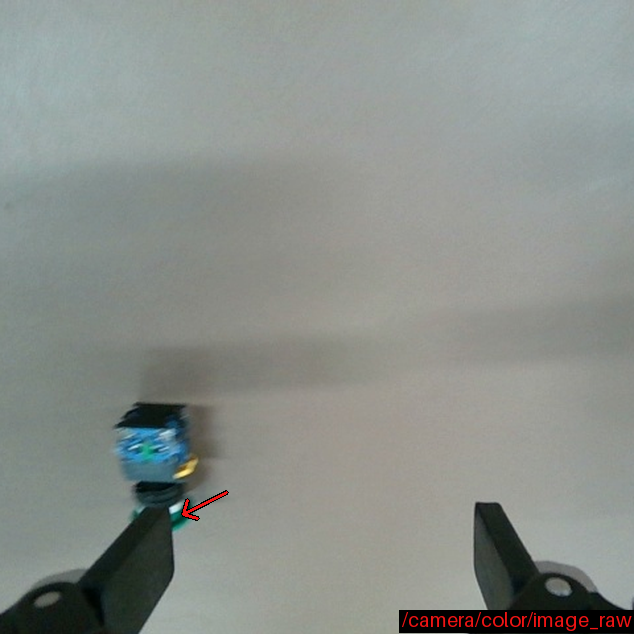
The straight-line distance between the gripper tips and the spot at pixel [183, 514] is 20.2 centimetres.
